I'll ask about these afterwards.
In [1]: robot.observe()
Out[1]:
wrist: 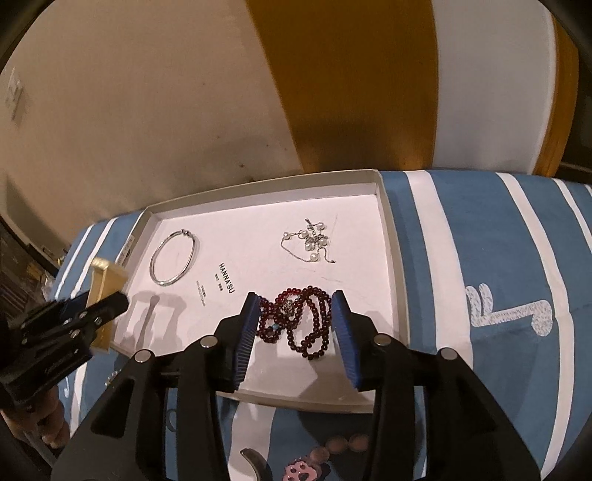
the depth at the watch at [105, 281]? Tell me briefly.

Estimated at 5.4 in.

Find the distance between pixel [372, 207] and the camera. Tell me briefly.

8.0 in, roughly.

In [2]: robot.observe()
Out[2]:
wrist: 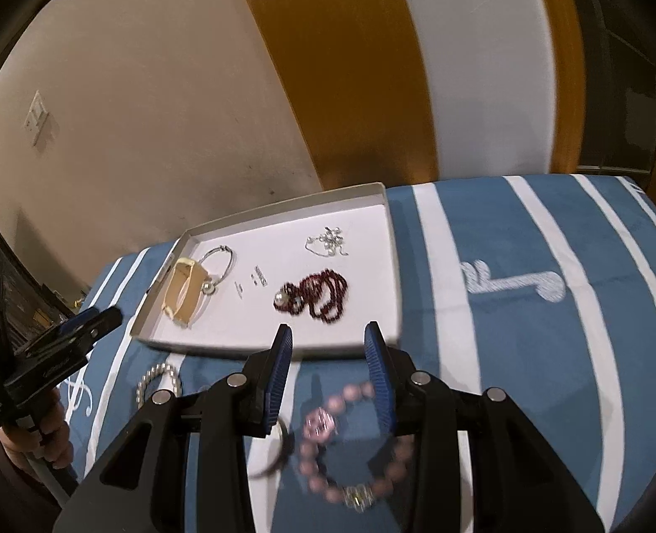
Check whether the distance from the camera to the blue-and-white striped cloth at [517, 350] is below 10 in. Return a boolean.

True

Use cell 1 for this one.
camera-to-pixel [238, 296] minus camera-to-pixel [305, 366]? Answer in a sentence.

It's 1.8 in deeper.

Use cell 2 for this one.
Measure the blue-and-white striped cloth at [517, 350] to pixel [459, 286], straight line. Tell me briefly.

Roughly 2.9 in.

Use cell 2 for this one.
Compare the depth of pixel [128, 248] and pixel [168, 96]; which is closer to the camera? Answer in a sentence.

Pixel [168, 96] is in front.

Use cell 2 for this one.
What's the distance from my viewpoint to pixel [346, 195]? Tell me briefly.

About 11.5 in.

